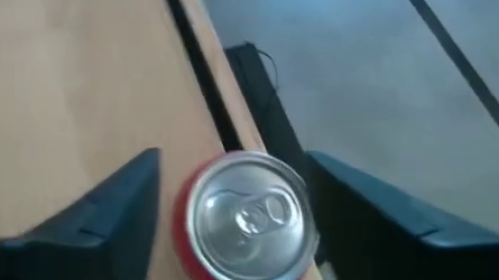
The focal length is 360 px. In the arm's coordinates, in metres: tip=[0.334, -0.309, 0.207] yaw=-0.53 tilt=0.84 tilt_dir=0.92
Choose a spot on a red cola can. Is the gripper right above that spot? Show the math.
Red cola can: at (243, 227)
Where the gripper would land: (217, 199)
Gap right in the image ≈ 0.011 m
Gap up in the image ≈ -0.011 m
Image right, in the arm's axes = (cos(yaw), sin(yaw)) = (cos(-0.53), sin(-0.53)) = (0.863, -0.506)
Image up, in the arm's axes = (-sin(yaw), cos(yaw)) = (0.506, 0.863)
Move = gap right · image right + gap up · image up = 0.011 · (0.863, -0.506) + (-0.011) · (0.506, 0.863) = (0.004, -0.015) m
Goal = tip + move = (0.334, -0.309) + (0.004, -0.015) = (0.338, -0.324) m
Distance to move = √(0.004² + (-0.015)²) = 0.016 m
Lined up (within 0.02 m)? 0.016 < 0.02, so yes
